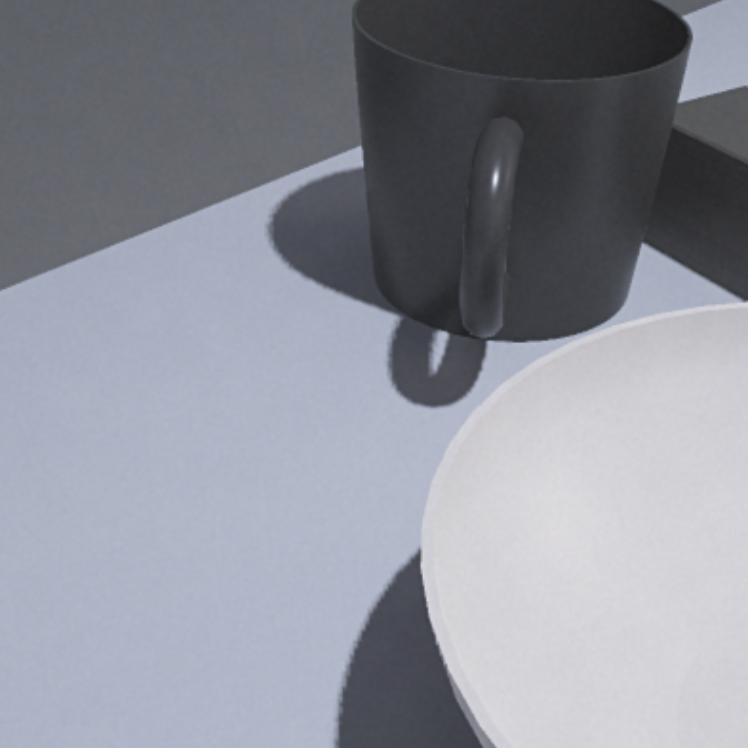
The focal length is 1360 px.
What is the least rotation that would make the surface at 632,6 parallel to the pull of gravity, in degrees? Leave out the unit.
5
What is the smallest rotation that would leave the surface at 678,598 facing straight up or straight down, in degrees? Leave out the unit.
29
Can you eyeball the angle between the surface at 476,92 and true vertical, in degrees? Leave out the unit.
4
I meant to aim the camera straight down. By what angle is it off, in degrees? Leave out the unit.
57
